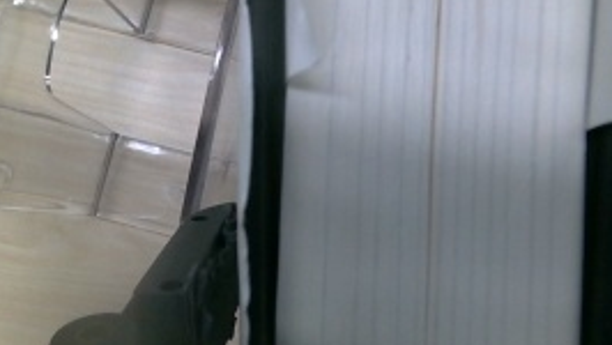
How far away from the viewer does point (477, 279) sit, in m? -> I'd say 0.065 m.
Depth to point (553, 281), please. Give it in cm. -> Roughly 6.4 cm.
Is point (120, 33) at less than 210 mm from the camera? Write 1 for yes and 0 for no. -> 0
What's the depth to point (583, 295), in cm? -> Estimated at 6.4 cm.
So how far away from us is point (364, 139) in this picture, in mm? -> Looks like 67 mm.
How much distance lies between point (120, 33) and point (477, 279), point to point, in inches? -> I'd say 10.4 in.
